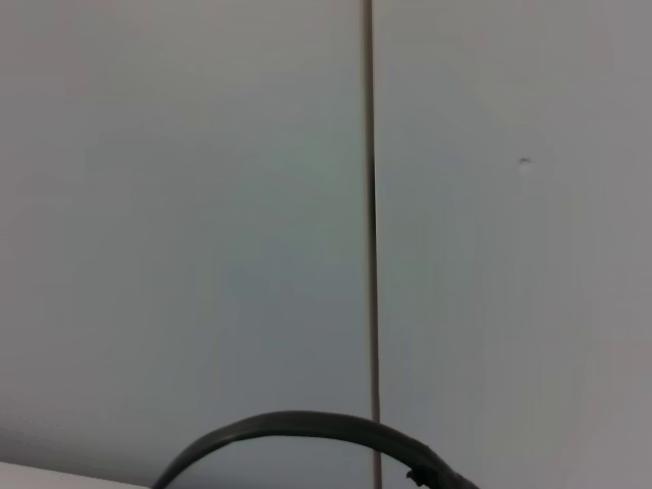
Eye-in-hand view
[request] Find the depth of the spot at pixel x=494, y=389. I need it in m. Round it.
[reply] Roughly 0.34m from the viewpoint.
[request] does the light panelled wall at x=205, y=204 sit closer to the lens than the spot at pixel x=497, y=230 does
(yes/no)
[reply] No.
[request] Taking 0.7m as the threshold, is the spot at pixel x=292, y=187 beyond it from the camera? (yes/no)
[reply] No.
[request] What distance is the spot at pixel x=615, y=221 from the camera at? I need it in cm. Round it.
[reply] Around 30cm.
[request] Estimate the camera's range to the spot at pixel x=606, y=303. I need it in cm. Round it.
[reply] I'd say 31cm.
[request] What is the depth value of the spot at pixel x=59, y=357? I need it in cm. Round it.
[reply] That's 44cm.
